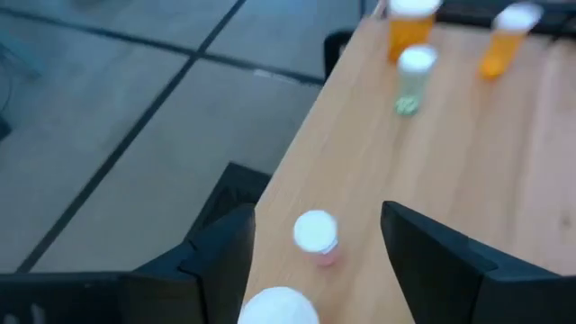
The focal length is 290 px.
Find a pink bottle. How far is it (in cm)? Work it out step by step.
Location: (315, 236)
Opposite edges: (294, 238), (337, 238)
Size in pixels = 337 − 294 = 43 px
Real size ≈ 2.6 cm
Depth = focal length × real size ÷ size in pixels = 290 × 2.6 ÷ 43 = 17.5 cm
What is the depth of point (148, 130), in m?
1.677
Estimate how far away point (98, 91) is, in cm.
193.6
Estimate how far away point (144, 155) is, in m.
1.589
